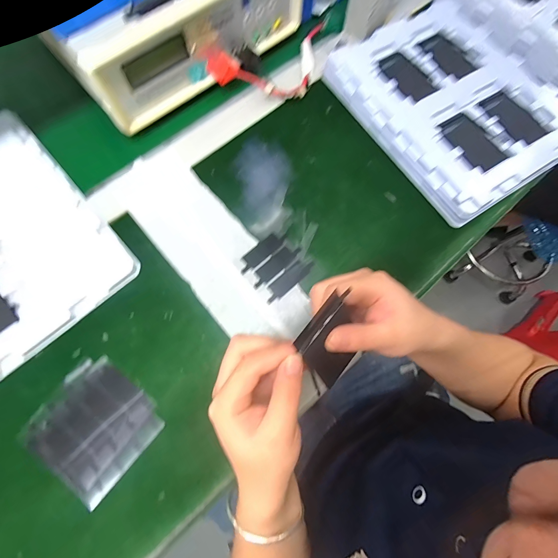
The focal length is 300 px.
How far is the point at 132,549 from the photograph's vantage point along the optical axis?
0.867 ft

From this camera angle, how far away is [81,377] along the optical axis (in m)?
0.300

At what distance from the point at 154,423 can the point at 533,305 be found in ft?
4.264

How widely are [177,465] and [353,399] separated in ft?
1.034

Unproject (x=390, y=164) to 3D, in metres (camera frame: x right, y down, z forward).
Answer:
(0.143, -0.147, 0.388)

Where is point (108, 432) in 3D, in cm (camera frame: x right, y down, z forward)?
(-16.1, 14.6, 28.7)

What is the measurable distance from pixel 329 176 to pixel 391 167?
0.084 meters

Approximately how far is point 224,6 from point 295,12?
0.111 metres

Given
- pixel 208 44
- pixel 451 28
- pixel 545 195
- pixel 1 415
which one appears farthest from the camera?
pixel 545 195

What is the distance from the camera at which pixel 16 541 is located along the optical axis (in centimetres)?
26.9

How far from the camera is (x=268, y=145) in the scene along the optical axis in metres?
0.384

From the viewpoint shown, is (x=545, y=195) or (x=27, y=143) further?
(x=545, y=195)

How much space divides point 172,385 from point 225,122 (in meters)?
0.322

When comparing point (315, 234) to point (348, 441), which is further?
point (348, 441)

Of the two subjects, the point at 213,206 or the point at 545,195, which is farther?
the point at 545,195

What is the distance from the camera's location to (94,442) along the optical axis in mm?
284

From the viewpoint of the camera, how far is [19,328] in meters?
0.307

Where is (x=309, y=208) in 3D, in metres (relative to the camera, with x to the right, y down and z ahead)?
(0.037, -0.085, 0.364)

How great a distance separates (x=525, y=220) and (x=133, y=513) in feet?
3.191

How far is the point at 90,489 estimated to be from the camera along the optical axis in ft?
0.898

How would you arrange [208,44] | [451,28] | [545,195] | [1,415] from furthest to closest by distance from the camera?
1. [545,195]
2. [451,28]
3. [208,44]
4. [1,415]

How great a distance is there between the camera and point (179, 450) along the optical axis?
0.941 feet

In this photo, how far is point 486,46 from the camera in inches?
15.94
